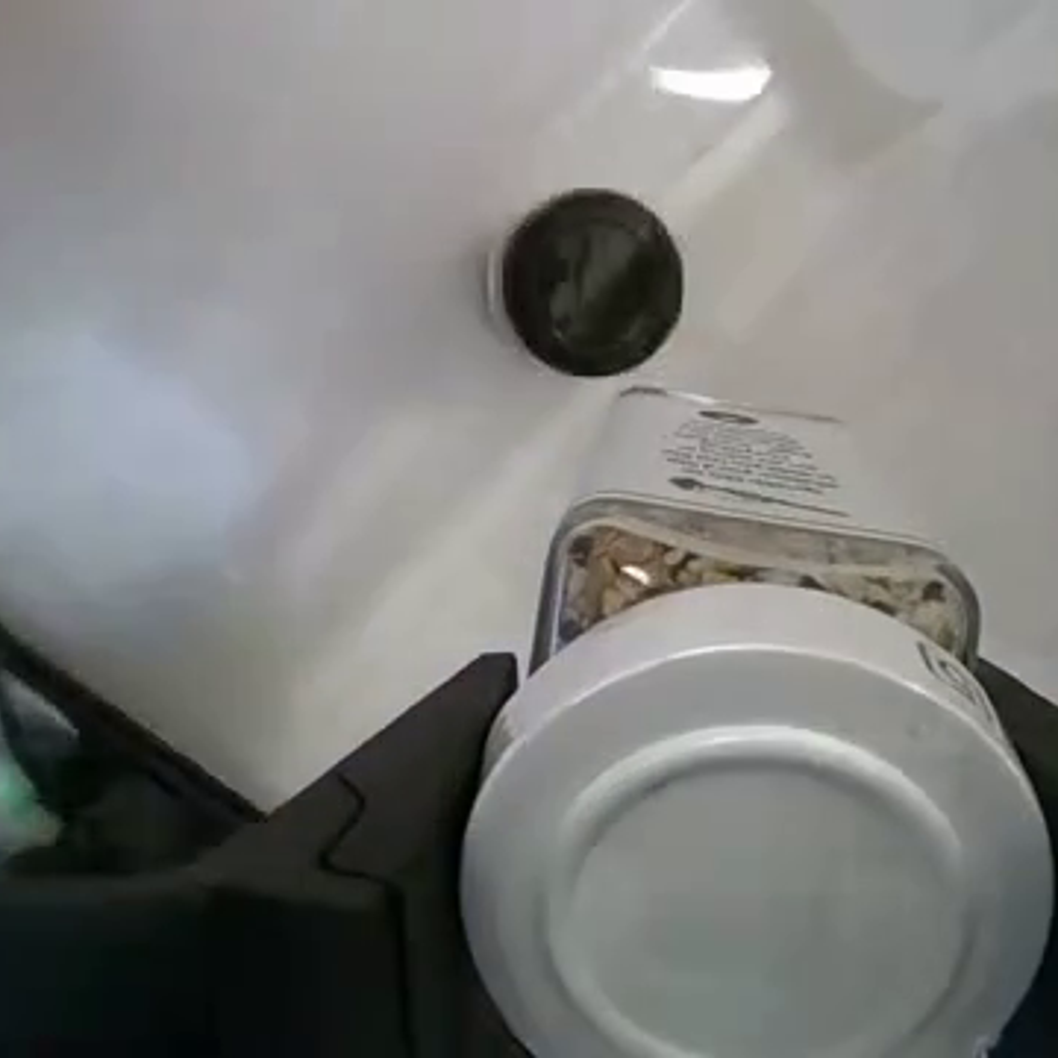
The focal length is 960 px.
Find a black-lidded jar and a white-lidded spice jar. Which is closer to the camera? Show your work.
Black-lidded jar: at (595, 280), depth ≈ 22.9 cm
White-lidded spice jar: at (753, 853), depth ≈ 6.9 cm
Comparison: 6.9 < 22.9
Answer: white-lidded spice jar
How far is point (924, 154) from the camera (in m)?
0.346
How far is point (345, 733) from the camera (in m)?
0.356
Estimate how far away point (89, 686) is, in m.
0.331
